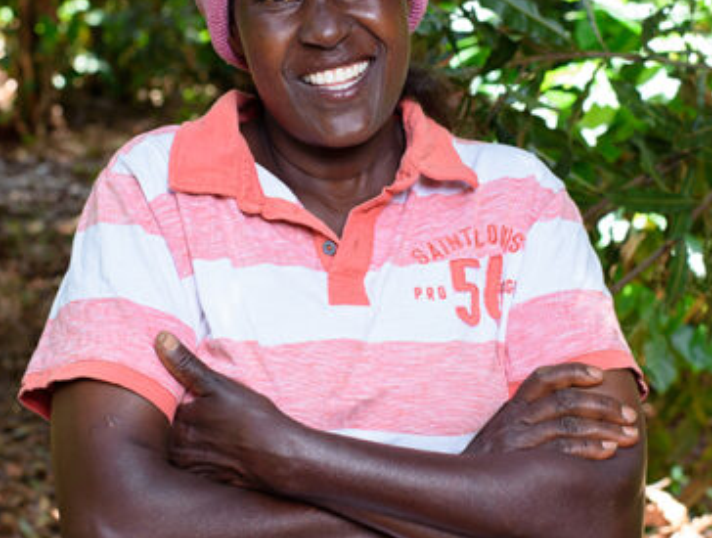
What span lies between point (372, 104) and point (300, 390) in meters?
0.41

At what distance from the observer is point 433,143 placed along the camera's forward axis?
2066 millimetres

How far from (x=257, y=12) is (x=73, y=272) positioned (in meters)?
0.42

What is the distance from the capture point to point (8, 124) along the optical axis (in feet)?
37.2

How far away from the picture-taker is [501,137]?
2.81 metres

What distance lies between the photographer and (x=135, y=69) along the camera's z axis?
769cm

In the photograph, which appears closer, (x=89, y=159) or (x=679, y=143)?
(x=679, y=143)

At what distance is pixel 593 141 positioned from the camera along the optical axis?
316cm

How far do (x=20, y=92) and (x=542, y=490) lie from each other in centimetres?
904

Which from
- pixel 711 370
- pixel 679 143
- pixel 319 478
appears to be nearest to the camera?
pixel 319 478

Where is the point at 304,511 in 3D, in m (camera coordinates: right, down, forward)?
(-0.06, 0.27, 1.77)

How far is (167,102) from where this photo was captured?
300 inches

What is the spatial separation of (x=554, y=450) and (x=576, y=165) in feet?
4.56

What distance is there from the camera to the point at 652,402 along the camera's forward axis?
4815 millimetres

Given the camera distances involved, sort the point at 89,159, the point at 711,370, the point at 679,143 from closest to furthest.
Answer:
the point at 679,143
the point at 711,370
the point at 89,159

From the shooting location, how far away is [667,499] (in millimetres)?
4611

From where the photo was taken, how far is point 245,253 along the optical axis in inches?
76.0

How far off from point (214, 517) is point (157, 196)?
42cm

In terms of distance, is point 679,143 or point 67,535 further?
point 679,143

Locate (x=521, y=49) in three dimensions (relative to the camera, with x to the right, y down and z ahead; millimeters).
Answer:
(302, -402, 2882)

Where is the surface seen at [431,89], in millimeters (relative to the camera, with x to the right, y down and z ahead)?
(110, -264, 2306)

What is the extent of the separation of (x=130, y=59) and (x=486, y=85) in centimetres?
496
